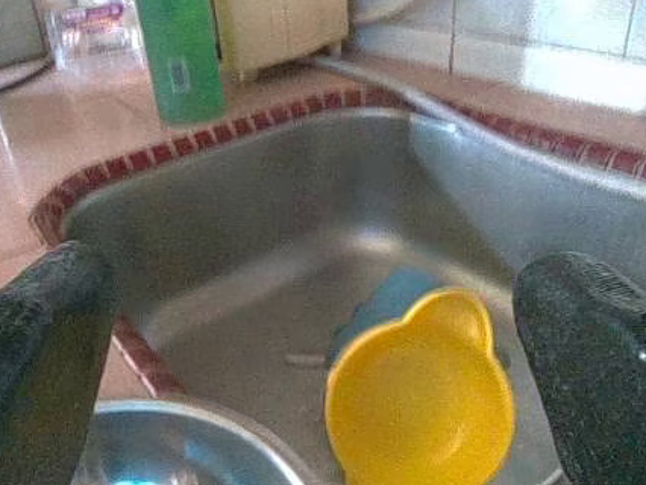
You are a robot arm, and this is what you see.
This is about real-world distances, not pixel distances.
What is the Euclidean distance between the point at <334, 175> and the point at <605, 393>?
Approximately 49.7 centimeters.

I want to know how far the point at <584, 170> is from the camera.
Approximately 40.8 centimeters.

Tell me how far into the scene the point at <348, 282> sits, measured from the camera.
Approximately 56.9 centimeters.

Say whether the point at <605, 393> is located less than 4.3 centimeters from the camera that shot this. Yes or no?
No.

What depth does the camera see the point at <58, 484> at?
Approximately 7.5 centimeters.

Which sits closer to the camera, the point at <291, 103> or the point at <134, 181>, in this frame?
The point at <134, 181>.

